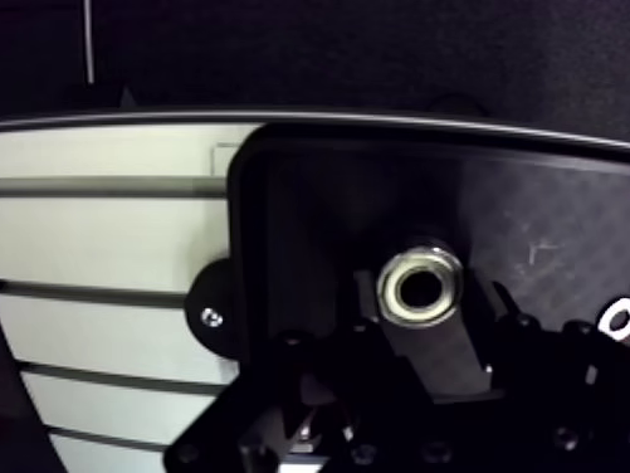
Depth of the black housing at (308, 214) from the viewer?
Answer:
About 17.3 cm
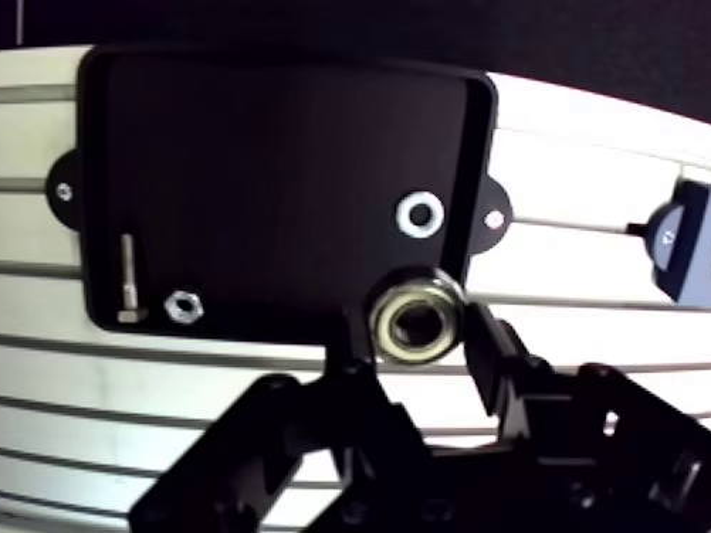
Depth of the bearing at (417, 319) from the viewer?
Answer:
About 18.0 cm
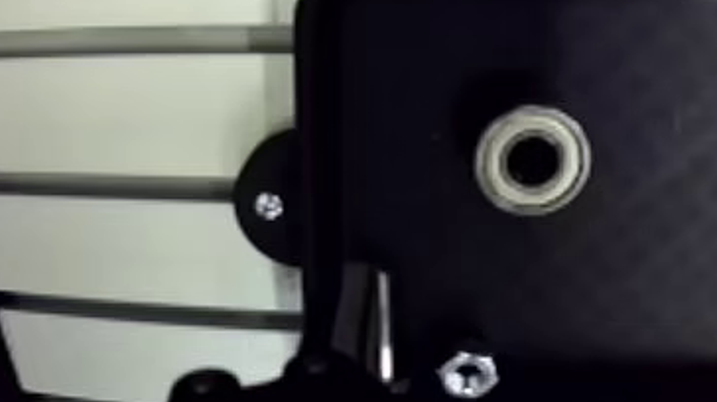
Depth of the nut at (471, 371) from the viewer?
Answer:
About 25.2 cm
